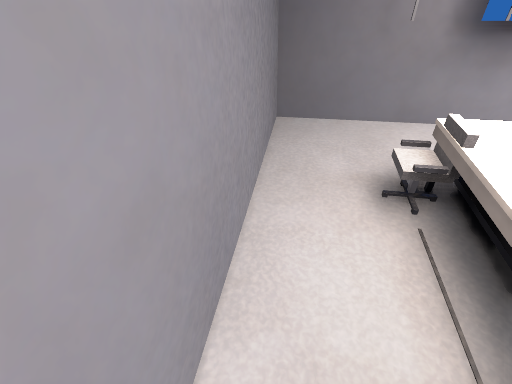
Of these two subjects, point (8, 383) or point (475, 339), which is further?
point (475, 339)

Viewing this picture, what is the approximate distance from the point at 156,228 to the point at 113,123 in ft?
1.437

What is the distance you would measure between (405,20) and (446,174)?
96.66 inches

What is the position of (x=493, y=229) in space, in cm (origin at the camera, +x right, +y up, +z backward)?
(190.3, -30.0, -222.7)

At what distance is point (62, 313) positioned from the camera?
2.158 feet

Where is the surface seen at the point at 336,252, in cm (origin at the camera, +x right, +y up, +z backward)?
(69.9, -52.5, -241.2)

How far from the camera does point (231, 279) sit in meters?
2.223

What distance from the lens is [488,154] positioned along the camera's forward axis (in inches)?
86.71

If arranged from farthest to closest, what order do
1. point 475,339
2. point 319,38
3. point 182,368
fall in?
point 319,38 → point 475,339 → point 182,368

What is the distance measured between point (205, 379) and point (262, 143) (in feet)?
8.376

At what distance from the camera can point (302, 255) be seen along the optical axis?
2396mm

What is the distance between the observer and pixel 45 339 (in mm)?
618

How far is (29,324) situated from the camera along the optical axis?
577mm

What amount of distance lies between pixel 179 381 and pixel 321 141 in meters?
3.395

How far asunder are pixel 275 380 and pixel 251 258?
927 millimetres

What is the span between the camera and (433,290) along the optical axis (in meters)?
2.100

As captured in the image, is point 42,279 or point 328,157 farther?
point 328,157

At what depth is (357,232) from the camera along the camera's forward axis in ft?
8.508

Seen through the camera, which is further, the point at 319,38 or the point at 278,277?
the point at 319,38

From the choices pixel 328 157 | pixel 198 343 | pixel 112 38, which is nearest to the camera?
pixel 112 38

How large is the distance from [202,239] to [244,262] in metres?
0.854

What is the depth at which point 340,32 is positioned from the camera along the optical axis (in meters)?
3.892

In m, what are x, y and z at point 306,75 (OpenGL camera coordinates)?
(0.784, 1.809, -4.315)
